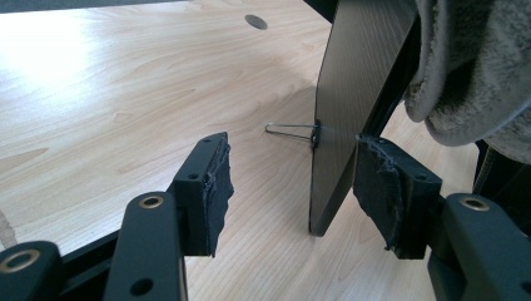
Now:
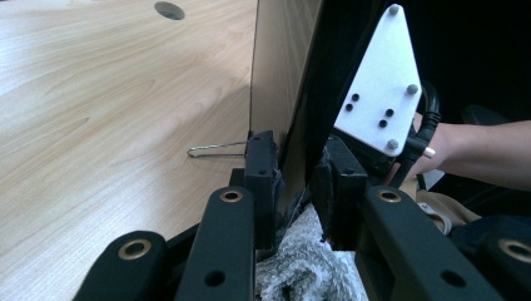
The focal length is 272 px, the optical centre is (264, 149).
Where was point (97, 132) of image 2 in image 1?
[200, 100]
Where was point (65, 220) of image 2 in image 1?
[176, 155]
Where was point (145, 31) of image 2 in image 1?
[237, 35]
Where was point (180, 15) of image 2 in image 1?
[264, 26]
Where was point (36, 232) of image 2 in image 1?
[158, 158]
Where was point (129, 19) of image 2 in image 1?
[226, 24]
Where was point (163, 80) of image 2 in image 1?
[249, 72]
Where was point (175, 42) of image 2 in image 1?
[259, 45]
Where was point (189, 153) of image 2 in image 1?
[266, 128]
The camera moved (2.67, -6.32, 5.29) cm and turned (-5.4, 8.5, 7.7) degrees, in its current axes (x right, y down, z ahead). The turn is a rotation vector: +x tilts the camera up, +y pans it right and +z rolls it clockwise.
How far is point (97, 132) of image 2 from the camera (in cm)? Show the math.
In image 1: (200, 100)
Lens distortion: small
With the camera's turn undone = (200, 100) rotated by (5.4, -8.5, -7.7) degrees = (145, 82)
Shift in y = 82 - 132 = -50 px
Pixels from centre = 82 - 149 = -67 px
Depth = (focal length · move down - pixels from centre · move ahead) / shift = (272 · (-6.32) - (-67) · 5.29) / (-50) = (-1719.04 - (-354.43)) / (-50) = -1364.61 / (-50) = 27.3 cm
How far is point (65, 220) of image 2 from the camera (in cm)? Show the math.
In image 1: (176, 155)
Lens distortion: small
With the camera's turn undone = (176, 155) rotated by (5.4, -8.5, -7.7) degrees = (129, 144)
Shift in y = 144 - 220 = -76 px
Pixels from centre = 144 - 149 = -5 px
Depth = (focal length · move down - pixels from centre · move ahead) / shift = (272 · (-6.32) - (-5) · 5.29) / (-76) = (-1719.04 - (-26.45)) / (-76) = -1692.59 / (-76) = 22.3 cm
